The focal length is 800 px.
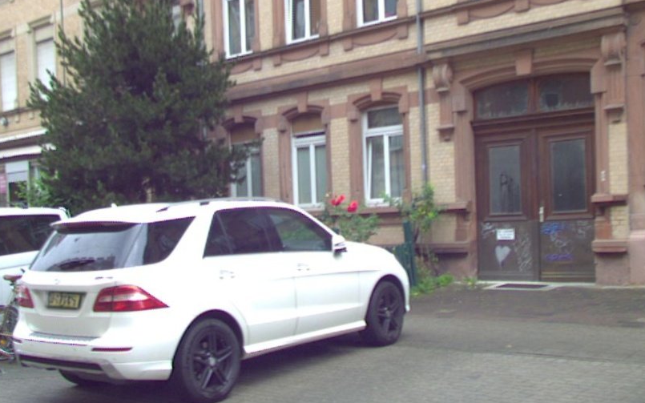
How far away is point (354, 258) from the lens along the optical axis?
28.5ft

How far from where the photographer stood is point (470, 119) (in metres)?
15.2

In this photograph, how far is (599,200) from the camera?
44.2ft

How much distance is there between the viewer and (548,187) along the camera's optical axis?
14494 mm

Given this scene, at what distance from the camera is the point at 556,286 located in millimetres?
13852

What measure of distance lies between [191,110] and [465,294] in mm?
6448

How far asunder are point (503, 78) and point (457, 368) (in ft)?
26.6

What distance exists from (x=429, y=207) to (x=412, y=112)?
6.39 feet

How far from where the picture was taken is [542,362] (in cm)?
778

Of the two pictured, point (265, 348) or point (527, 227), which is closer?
point (265, 348)

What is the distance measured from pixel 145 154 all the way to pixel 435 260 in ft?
22.4

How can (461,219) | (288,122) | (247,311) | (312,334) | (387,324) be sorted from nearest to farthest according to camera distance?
(247,311)
(312,334)
(387,324)
(461,219)
(288,122)

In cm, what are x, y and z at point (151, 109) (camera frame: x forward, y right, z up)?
(1526, -328, 171)

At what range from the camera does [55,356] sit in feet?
21.6

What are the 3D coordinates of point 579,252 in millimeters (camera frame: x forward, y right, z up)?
(14111, 4436, -869)

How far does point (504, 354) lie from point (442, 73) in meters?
7.79

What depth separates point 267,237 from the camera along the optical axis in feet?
25.0

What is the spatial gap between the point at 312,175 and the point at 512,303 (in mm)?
6587

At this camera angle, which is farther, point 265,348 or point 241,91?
point 241,91

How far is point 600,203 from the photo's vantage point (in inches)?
534

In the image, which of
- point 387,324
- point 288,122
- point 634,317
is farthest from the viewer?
point 288,122

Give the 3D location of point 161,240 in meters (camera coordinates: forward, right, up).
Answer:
(6.68, -1.36, -0.32)

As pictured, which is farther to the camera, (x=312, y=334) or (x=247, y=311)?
(x=312, y=334)
